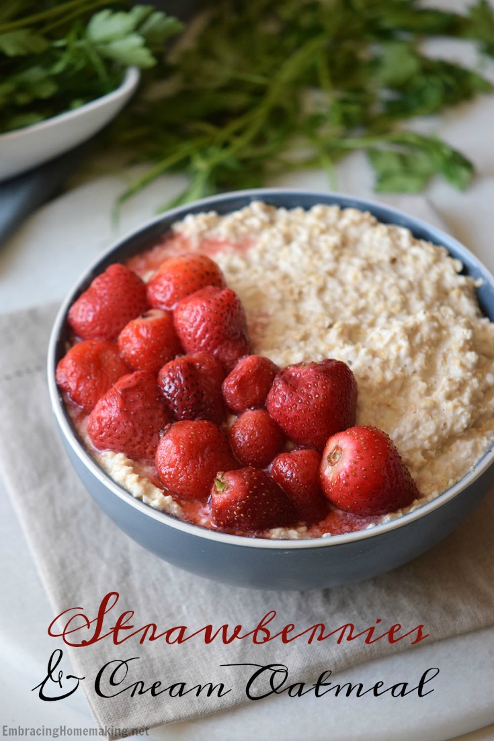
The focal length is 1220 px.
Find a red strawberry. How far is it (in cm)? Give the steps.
Pixel: (365, 473)
Opposite edges: (327, 444), (409, 504)
Span in the image = √((409 - 327)² + (504 - 444)²) = 102 px
True span ≈ 3.3 cm
Distance = focal length × true span / span in the image = 1220 × 3.3 / 102 = 39.5 cm
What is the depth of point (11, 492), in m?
0.47
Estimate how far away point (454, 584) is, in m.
0.43
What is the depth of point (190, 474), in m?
0.41
